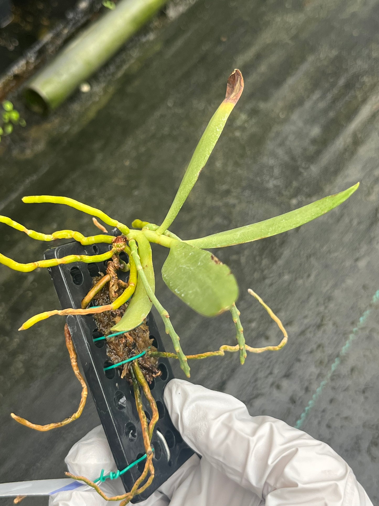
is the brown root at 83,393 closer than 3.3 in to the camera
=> No.
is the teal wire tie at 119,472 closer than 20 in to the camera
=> Yes.
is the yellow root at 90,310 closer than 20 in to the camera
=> Yes.
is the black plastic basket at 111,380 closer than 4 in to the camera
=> No.
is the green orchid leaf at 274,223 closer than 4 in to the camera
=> No.
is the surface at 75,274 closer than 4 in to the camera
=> No.
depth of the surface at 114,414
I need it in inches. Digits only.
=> 8.4
